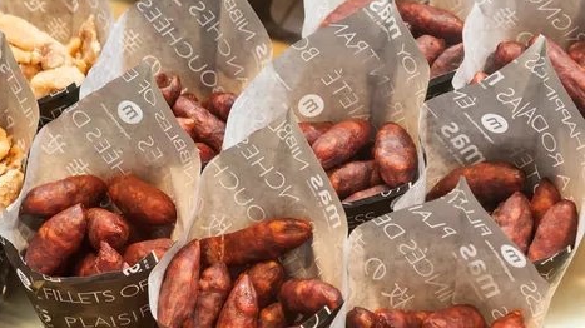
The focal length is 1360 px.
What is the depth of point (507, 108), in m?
0.77
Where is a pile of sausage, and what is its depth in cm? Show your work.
Pixel: (95, 225)
Edge pixels: (29, 240), (176, 214)
Span in pixels = √((176 - 29)² + (240 - 214)²) = 149 px
Real span ≈ 8.2 cm
Depth = focal length × real span / span in pixels = 1360 × 8.2 / 149 = 74.8 cm
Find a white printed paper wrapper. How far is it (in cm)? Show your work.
Pixel: (343, 87)
Edge pixels: (228, 122), (424, 61)
Span in pixels = √((424 - 228)² + (122 - 61)²) = 205 px
Real span ≈ 12.2 cm
Depth = focal length × real span / span in pixels = 1360 × 12.2 / 205 = 80.9 cm
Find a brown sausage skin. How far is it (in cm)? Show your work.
Pixel: (256, 242)
Edge pixels: (202, 256), (312, 229)
Span in pixels = √((312 - 202)² + (256 - 229)²) = 113 px
Real span ≈ 6.1 cm
Depth = focal length × real span / span in pixels = 1360 × 6.1 / 113 = 73.4 cm
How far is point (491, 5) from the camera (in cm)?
84.7
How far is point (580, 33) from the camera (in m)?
0.86
